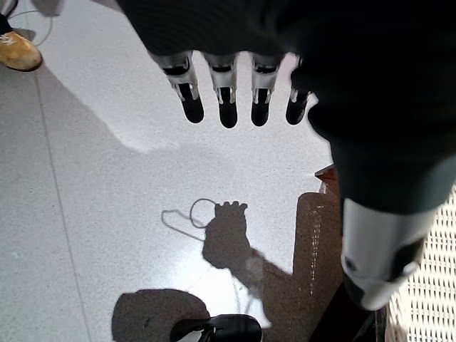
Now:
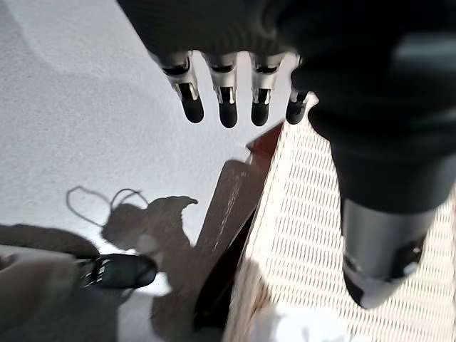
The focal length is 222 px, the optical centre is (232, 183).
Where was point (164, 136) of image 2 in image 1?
[235, 189]
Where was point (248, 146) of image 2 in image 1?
[317, 175]
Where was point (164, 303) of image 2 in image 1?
out of view
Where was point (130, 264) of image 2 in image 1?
[235, 326]
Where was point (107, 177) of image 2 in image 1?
[196, 242]
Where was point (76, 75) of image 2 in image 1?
[153, 156]
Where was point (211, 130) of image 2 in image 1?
[277, 169]
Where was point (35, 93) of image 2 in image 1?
[126, 181]
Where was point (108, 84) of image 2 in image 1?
[179, 155]
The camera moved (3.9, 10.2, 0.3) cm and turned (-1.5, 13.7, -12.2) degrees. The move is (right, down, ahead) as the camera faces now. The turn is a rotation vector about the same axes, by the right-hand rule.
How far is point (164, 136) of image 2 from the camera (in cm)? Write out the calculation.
Match in image 1: (235, 189)
Lens distortion: small
Corrected for the turn = (235, 189) rotated by (1.5, -13.7, 12.2) degrees = (181, 178)
Shift in y = 178 - 136 = 42 px
Pixels from centre = 178 - 183 = -5 px
Depth = (focal length * move down - pixels from centre * move ahead) / shift = (222 * 10.2 - (-5) * 0.3) / 42 = (2264.4 - (-1.5)) / 42 = 2265.9 / 42 = 54.0 cm
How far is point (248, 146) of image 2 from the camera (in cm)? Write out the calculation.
Match in image 1: (317, 175)
Lens distortion: small
Corrected for the turn = (317, 175) rotated by (1.5, -13.7, 12.2) degrees = (261, 181)
Shift in y = 181 - 146 = 35 px
Pixels from centre = 181 - 183 = -2 px
Depth = (focal length * move down - pixels from centre * move ahead) / shift = (222 * 10.2 - (-2) * 0.3) / 35 = (2264.4 - (-0.6)) / 35 = 2265 / 35 = 64.7 cm
